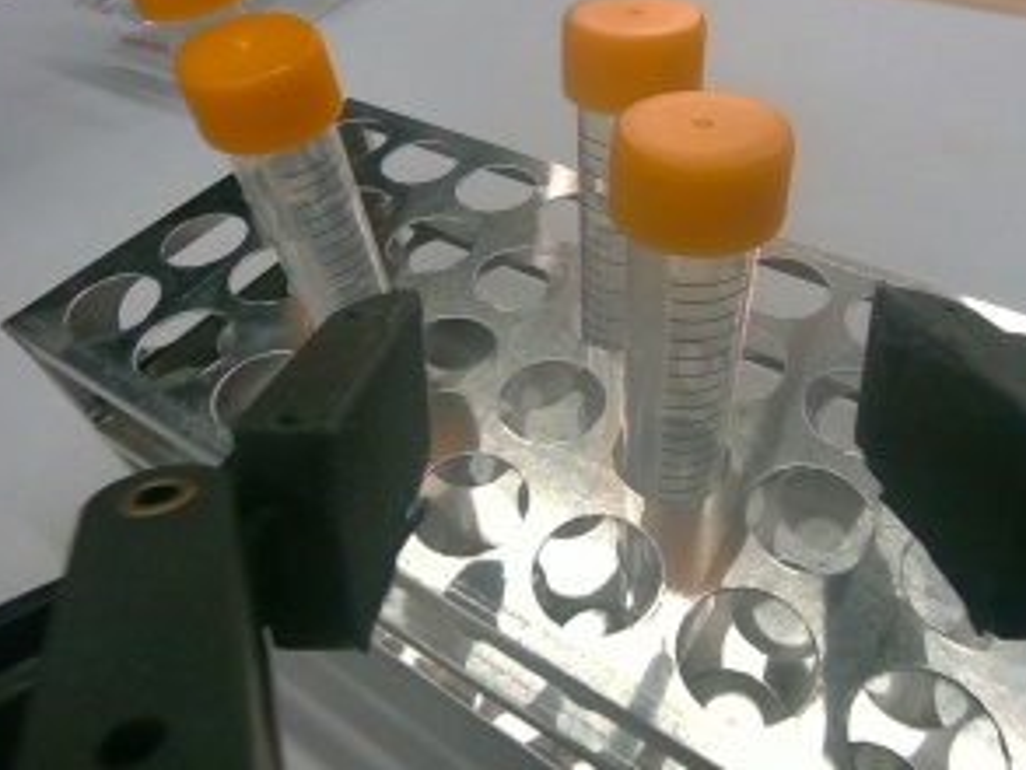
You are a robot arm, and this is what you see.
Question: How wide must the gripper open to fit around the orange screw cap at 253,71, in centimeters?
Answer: ~2.0 cm.

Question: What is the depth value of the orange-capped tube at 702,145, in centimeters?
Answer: ~8.1 cm.

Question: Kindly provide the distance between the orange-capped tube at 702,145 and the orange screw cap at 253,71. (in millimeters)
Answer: ~62 mm.

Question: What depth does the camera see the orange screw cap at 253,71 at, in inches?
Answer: ~4.0 in.

